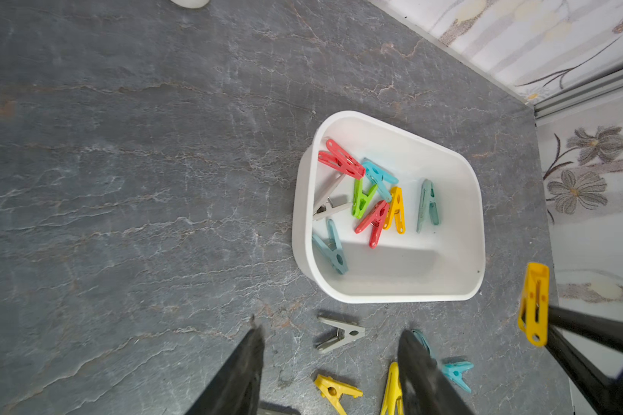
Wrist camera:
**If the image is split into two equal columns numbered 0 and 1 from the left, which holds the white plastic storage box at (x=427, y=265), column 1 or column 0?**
column 1

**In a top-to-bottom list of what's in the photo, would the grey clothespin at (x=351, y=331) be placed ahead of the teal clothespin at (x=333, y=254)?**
no

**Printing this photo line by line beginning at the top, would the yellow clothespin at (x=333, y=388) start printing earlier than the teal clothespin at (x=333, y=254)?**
no

